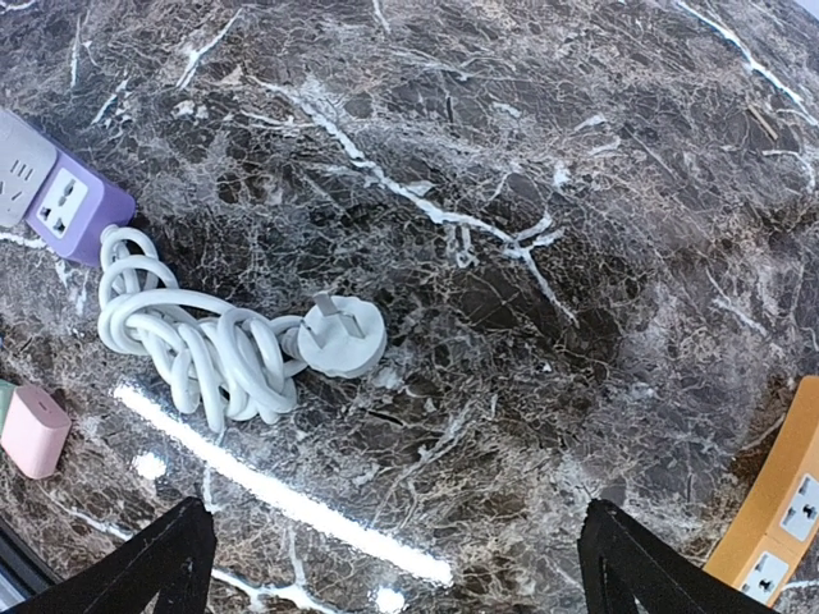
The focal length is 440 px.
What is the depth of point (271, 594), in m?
0.200
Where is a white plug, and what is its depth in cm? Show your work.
Location: (342, 333)
Opposite edges: (302, 323), (384, 350)
Apparent span = √((384 − 302)² + (350 − 323)²) = 86 px
Actual span ≈ 3.5 cm
Distance = focal length × actual span ÷ apparent span = 440 × 3.5 ÷ 86 = 17.9 cm
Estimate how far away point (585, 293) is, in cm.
20.7
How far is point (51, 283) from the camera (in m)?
0.225
